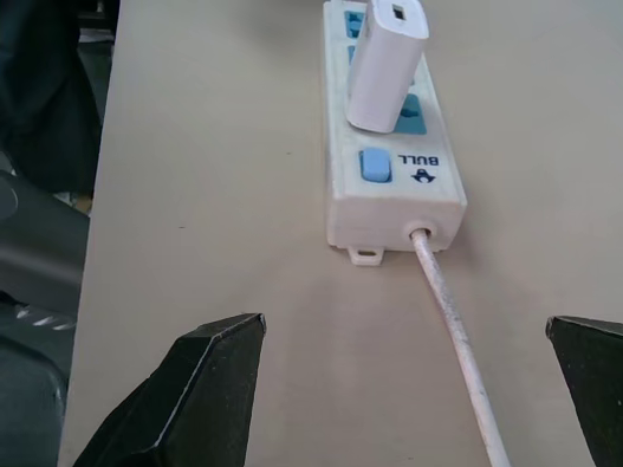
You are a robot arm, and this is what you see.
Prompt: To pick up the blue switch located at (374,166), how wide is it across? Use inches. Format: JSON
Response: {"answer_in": 0.5}

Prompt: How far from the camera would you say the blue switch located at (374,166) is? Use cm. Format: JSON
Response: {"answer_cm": 19.0}

